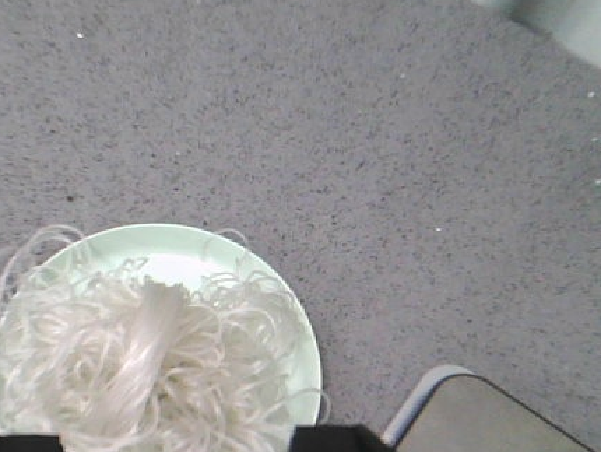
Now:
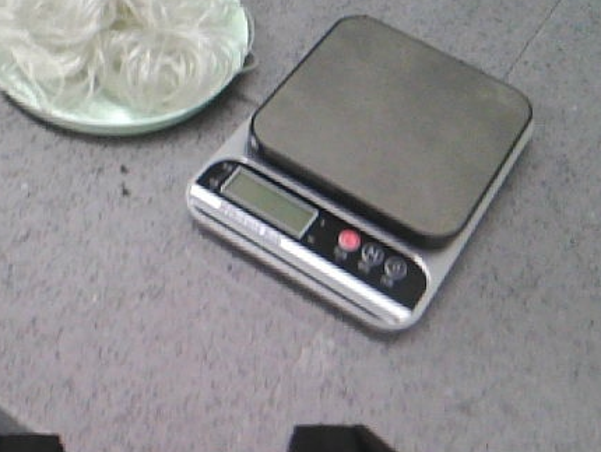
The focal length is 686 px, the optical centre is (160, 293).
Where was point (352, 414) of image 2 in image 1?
out of view
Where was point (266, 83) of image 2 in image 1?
hidden
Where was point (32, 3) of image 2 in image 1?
[59, 383]
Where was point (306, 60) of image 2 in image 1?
hidden
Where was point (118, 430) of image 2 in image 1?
out of view
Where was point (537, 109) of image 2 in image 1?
out of view
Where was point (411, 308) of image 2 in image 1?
out of view
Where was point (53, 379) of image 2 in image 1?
out of view
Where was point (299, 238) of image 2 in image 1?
out of view
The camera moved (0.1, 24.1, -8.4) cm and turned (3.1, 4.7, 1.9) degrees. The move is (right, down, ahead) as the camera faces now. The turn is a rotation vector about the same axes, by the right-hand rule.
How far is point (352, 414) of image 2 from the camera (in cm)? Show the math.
Match in image 1: out of view, so can't triangulate
Depth ≈ 35.8 cm
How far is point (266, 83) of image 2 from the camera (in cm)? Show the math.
Match in image 1: hidden, so can't triangulate
Depth ≈ 47.2 cm
